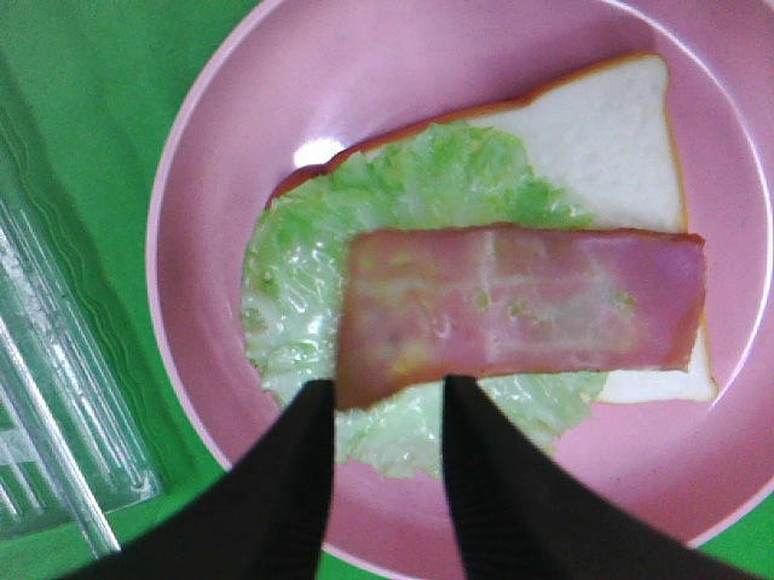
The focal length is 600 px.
Operator: Along whichever side is longest, how long is the bacon strip? Round it. Reply in plain English.
Robot: The span of the bacon strip along its longest direction is 4 inches.
Operator: Is the bacon strip small enough across to fit a 0.9 inches opening? (Y/N)
Robot: N
